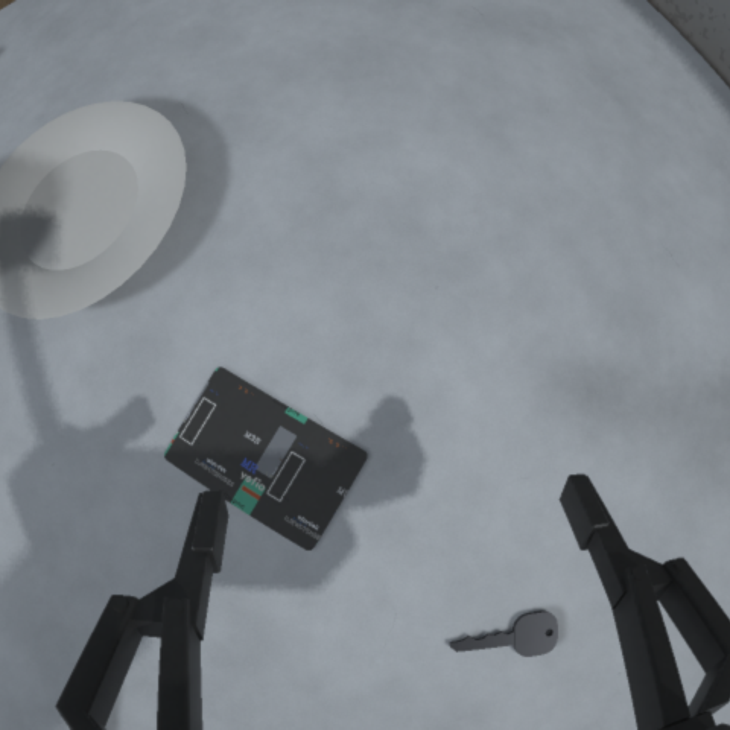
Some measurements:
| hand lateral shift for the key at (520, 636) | Right 2.6 in. |
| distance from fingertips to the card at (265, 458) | 4.0 in. |
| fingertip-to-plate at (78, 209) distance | 10.0 in. |
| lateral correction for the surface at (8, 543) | Left. |
